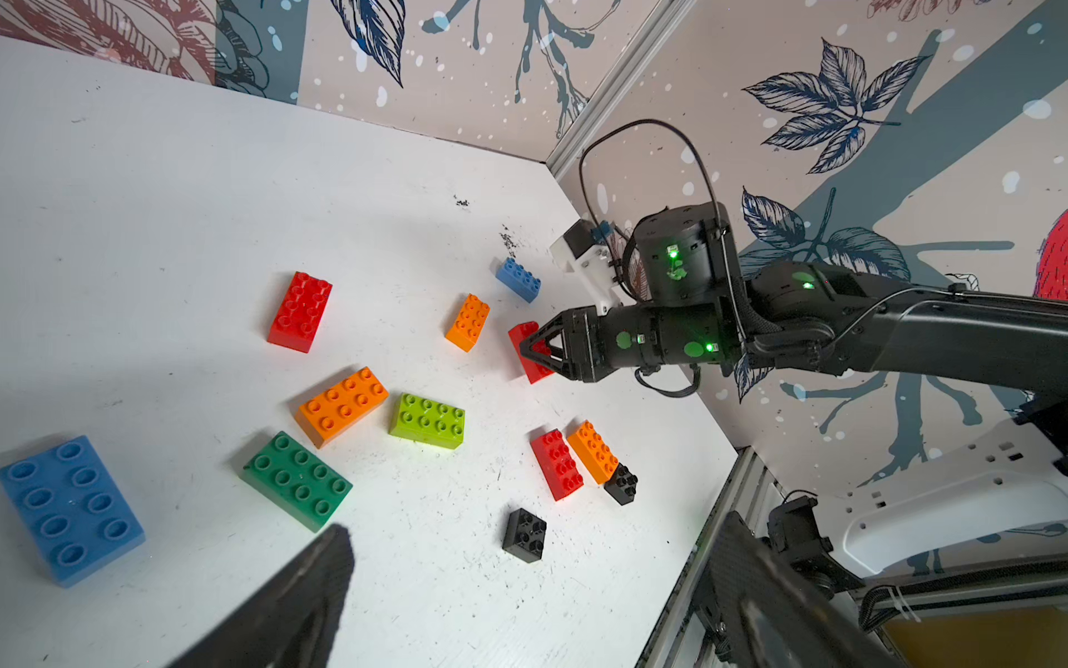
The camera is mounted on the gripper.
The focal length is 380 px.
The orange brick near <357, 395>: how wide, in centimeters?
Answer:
3.2 cm.
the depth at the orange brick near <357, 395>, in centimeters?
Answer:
31.1 cm.
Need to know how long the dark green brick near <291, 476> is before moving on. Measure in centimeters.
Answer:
6.1 cm.
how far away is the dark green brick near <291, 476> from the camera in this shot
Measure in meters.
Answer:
0.254 m.
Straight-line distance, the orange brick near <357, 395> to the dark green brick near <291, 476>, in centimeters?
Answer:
7.3 cm.
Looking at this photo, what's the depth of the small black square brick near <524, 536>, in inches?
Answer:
13.2 in.
